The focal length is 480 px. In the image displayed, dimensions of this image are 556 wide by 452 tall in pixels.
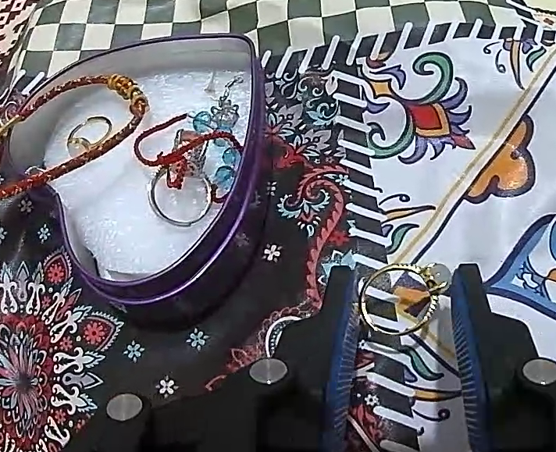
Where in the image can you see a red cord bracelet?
(90, 150)

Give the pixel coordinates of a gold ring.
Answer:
[398, 298]

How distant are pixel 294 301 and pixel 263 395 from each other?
0.072 metres

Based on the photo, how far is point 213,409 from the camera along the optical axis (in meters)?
0.078

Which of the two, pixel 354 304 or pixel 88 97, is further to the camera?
pixel 88 97

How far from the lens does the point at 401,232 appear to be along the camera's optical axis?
0.514 ft

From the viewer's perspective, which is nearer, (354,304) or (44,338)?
(354,304)

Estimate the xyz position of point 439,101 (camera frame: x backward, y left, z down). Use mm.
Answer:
(-168, -60, -47)

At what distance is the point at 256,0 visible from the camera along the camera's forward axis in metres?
0.199

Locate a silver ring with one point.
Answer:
(183, 201)

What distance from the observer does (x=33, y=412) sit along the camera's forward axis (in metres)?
0.147

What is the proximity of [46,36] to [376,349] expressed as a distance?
200 millimetres

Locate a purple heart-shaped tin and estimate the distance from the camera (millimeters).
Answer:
(219, 236), 136 millimeters

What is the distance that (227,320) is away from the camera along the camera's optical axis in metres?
0.152

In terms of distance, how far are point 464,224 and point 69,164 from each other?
5.21 inches

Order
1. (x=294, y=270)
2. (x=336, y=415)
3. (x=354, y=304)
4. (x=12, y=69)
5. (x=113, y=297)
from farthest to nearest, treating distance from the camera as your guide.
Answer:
1. (x=12, y=69)
2. (x=294, y=270)
3. (x=113, y=297)
4. (x=354, y=304)
5. (x=336, y=415)

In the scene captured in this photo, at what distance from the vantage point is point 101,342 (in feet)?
0.505

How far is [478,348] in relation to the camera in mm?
85

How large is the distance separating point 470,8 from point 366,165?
0.083 m

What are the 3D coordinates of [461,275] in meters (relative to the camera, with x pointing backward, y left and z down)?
(-0.112, -0.045, 0.013)

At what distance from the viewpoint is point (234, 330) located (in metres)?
0.149
